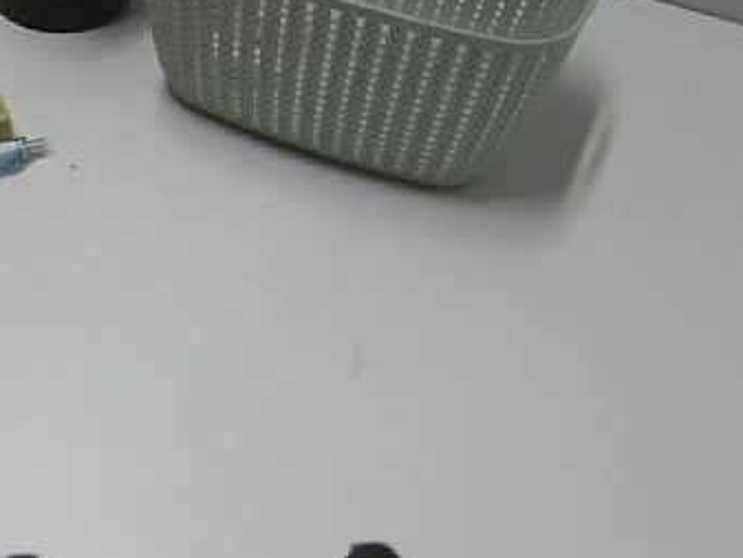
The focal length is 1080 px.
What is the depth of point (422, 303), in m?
0.472
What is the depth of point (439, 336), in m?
0.461
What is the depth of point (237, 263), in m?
0.481
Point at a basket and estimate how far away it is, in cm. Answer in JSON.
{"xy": [384, 34], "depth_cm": 45.5}
